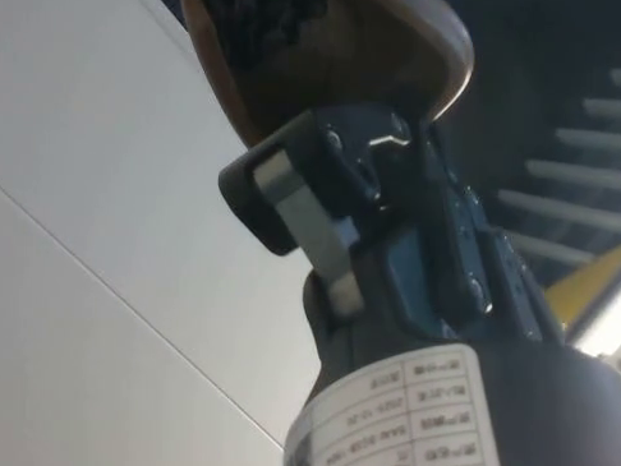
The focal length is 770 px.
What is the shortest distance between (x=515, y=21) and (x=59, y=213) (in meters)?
1.971

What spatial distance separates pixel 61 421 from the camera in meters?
1.396

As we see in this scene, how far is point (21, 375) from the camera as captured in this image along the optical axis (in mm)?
1331

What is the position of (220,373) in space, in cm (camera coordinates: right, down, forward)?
(-18.2, 28.4, 156.8)

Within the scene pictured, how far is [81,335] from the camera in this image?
1.369 m

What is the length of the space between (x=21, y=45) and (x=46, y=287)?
398 millimetres

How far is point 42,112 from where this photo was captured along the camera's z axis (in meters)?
1.244

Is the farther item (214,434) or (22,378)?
(214,434)

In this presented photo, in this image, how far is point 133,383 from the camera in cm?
145.7

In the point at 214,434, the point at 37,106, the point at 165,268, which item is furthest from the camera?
the point at 214,434

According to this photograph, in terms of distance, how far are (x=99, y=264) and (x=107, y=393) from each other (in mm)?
253

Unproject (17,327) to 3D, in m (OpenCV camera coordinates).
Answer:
(-0.491, 0.158, 1.303)

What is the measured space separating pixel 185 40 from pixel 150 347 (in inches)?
22.38

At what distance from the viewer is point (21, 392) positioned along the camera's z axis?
1338 mm

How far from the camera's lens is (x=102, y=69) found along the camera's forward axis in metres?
1.284

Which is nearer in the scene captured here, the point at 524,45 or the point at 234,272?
the point at 234,272

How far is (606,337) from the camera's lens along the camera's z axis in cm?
166.0
